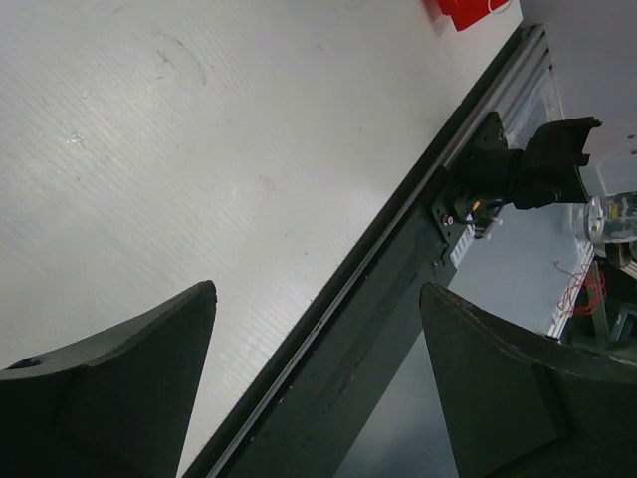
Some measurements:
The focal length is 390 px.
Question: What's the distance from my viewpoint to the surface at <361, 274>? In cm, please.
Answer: roughly 42.1 centimeters

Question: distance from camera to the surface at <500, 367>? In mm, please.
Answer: roughly 83 millimeters

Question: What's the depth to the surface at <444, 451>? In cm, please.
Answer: roughly 57.4 centimeters

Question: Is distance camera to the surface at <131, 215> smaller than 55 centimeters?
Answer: yes

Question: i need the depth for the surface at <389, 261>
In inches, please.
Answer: roughly 17.2 inches

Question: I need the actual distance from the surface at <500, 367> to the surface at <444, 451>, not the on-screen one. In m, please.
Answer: roughly 0.583 meters

